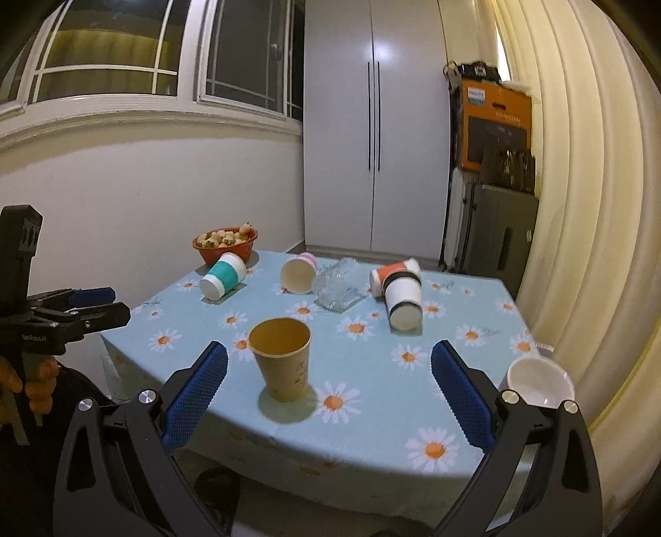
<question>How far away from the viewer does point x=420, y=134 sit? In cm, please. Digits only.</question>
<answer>138.0</answer>
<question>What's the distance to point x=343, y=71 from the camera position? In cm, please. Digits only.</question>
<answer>132.4</answer>
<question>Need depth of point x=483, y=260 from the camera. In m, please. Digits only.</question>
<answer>1.099</answer>
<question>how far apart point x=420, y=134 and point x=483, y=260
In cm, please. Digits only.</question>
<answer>89.3</answer>
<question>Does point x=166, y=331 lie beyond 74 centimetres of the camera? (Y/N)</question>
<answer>N.</answer>
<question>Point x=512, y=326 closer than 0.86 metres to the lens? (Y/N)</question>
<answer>Y.</answer>
